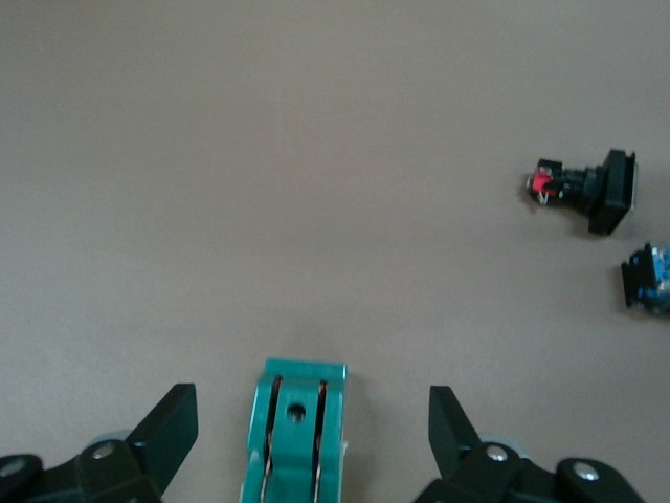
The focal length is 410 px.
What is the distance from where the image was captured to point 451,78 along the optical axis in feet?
1.159

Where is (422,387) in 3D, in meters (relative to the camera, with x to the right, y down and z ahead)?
(0.048, 0.075, 0.231)

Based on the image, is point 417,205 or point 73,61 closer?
point 417,205

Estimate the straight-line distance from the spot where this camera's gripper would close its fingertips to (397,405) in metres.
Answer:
0.078

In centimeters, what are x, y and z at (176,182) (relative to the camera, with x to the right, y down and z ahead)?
(-11.9, -5.4, 29.6)

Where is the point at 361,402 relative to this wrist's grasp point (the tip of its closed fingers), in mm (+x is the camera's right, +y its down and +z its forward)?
(23, 20, 62)

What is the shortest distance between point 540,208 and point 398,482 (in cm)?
20.7

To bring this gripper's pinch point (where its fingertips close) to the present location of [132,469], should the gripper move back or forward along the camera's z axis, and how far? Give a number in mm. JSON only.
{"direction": "back", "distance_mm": 67}

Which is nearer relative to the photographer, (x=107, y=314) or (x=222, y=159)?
(x=107, y=314)

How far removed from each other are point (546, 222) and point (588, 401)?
121 mm

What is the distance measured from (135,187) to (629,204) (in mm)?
334

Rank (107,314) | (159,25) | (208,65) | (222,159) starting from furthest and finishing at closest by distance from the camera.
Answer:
(159,25)
(208,65)
(222,159)
(107,314)

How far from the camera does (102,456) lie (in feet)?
0.341

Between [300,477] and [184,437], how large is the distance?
0.061m

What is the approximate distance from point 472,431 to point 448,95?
29.8 cm

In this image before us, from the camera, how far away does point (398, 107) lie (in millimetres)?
336

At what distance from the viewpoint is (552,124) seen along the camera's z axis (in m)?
0.330

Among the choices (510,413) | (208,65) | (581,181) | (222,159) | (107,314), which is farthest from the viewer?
(208,65)

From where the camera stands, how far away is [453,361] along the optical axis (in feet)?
0.782

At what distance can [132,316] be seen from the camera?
9.77 inches

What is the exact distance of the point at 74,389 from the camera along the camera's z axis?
0.228 metres

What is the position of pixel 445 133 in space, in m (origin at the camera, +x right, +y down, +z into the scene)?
(0.085, -0.098, 0.323)

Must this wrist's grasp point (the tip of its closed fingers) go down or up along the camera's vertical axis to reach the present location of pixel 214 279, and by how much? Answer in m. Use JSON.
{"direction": "up", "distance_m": 0.047}

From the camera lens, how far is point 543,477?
0.102m

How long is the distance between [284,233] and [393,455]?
0.152 meters

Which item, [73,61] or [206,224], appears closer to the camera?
[206,224]

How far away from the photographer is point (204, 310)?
0.822 feet
